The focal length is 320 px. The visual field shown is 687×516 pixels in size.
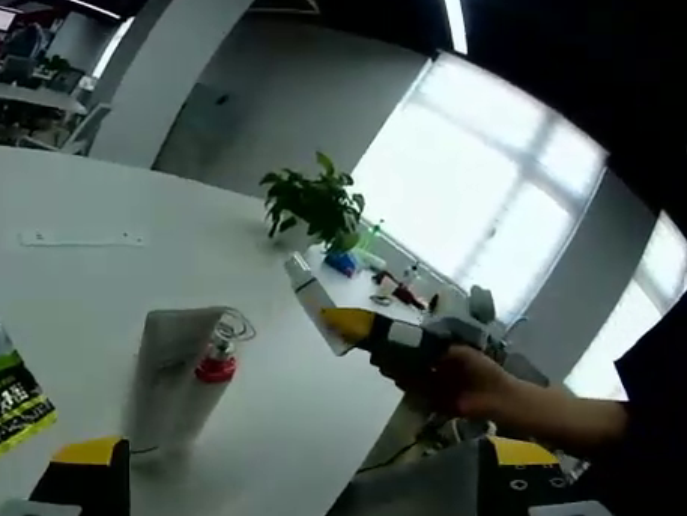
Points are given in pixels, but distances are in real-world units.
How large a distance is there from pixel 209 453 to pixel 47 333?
24.4cm

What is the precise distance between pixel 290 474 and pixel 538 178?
8.704 feet

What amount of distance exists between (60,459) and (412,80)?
3.09 m

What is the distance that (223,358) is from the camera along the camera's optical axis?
0.744 feet

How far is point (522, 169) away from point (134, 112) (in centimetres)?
332.7

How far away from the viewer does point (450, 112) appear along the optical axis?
243.6cm

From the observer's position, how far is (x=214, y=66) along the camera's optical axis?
327.6 centimetres

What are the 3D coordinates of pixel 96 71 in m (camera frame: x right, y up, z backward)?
(-4.289, 3.700, -3.775)

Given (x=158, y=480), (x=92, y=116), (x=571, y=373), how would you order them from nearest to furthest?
1. (x=158, y=480)
2. (x=92, y=116)
3. (x=571, y=373)

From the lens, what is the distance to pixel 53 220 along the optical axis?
0.42 meters

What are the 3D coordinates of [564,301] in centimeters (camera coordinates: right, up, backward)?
(174.3, -26.9, -203.6)

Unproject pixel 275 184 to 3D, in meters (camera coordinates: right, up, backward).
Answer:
(-0.236, 0.268, -1.105)

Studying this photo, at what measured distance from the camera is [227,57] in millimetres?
3219

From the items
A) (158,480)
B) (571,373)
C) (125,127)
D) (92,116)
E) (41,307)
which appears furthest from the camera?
(125,127)

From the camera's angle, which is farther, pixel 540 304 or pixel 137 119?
pixel 137 119

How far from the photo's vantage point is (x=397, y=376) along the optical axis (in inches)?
13.24

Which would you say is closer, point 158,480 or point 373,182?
point 158,480

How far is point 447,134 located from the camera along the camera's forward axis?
2.45 metres

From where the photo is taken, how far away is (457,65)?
2.40 m

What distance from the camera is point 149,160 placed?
2.68 m

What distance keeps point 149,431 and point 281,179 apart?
99.1cm

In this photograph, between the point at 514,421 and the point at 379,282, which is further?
the point at 379,282

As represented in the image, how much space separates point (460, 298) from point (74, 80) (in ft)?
13.14
